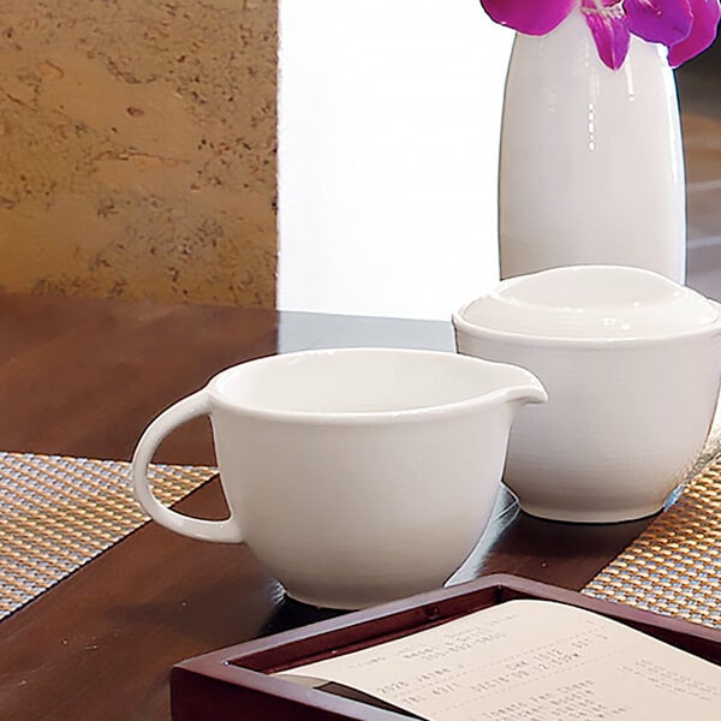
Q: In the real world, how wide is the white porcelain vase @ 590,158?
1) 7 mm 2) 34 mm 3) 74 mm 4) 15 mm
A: 3
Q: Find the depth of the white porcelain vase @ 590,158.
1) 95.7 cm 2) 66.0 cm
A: 1
